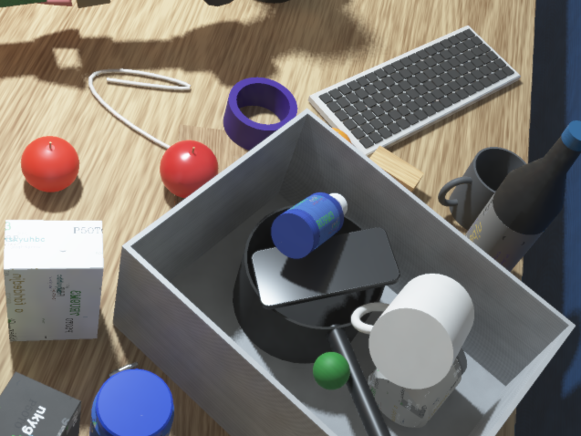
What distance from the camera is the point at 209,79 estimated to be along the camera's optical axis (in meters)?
1.265

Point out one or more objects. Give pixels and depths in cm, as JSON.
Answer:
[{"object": "keyboard", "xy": [414, 90], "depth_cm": 132.3}, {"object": "jar", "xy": [132, 410], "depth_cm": 82.5}, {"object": "bottle", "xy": [308, 223], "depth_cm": 91.6}]

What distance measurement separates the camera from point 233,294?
3.483 feet

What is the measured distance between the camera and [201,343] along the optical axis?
87.8 cm

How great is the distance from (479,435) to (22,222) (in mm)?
527

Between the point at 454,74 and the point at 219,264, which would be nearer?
the point at 219,264

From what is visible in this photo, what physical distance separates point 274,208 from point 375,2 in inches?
19.38

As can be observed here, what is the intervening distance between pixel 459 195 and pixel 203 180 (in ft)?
1.193

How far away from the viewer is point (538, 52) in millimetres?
2028

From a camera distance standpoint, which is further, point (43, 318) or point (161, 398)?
point (43, 318)

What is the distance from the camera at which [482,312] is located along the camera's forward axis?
102.6cm

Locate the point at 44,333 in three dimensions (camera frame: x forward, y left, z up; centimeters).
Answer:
(96.6, 27.5, -12.9)

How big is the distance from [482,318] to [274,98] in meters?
0.436

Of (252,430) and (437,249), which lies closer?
(252,430)

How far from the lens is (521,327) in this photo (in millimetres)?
996

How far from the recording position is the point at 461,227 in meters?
1.213

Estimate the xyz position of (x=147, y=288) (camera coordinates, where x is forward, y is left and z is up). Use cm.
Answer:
(89.0, 14.8, -7.3)

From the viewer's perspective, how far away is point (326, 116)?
126.1 centimetres
